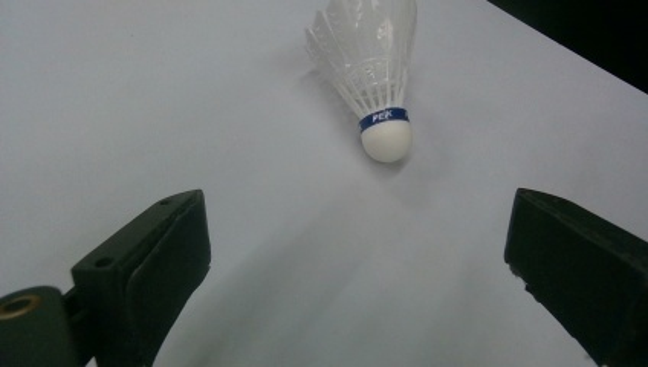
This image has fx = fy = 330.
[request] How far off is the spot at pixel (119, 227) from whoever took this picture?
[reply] About 13.2 centimeters
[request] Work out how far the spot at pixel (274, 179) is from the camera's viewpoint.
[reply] About 15.9 centimeters
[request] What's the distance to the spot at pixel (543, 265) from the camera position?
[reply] About 7.3 centimeters
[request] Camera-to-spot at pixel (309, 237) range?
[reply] About 14.7 centimeters
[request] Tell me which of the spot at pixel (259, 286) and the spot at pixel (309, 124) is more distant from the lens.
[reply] The spot at pixel (309, 124)
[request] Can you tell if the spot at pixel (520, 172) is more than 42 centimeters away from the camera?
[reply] No
